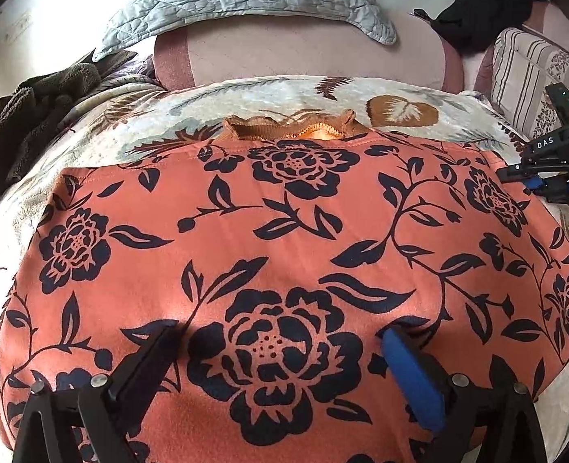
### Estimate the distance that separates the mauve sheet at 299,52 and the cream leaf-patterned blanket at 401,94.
I'd say 22.1 cm.

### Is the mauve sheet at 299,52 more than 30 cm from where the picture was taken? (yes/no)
Yes.

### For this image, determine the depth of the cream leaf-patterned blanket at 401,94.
The depth is 36.0 cm.

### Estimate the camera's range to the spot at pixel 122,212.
The depth is 14.1 cm.

